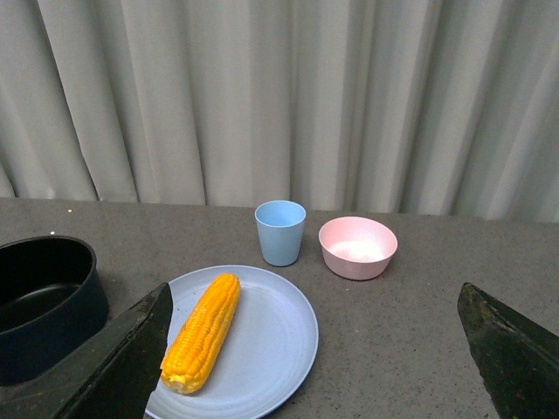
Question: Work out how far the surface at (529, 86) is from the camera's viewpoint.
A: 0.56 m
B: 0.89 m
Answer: A: 0.56 m

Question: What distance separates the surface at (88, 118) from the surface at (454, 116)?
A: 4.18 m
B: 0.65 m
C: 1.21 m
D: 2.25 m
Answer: B: 0.65 m

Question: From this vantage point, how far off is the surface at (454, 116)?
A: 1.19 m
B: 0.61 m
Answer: B: 0.61 m

